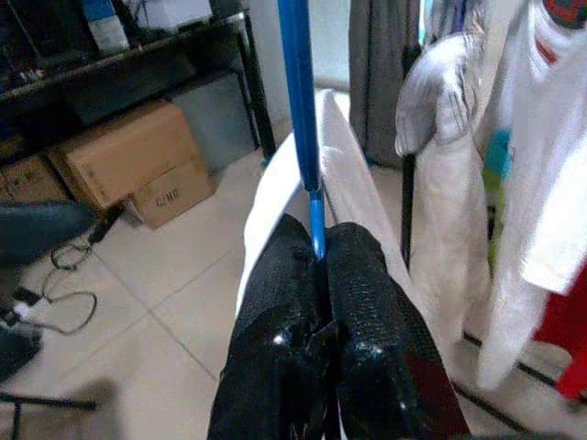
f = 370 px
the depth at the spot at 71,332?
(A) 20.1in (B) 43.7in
(B)
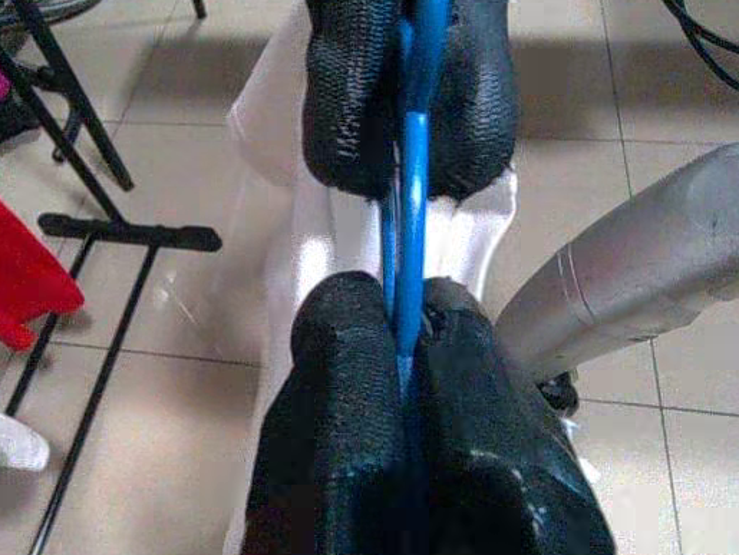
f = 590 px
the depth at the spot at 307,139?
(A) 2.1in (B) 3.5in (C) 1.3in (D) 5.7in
(B)
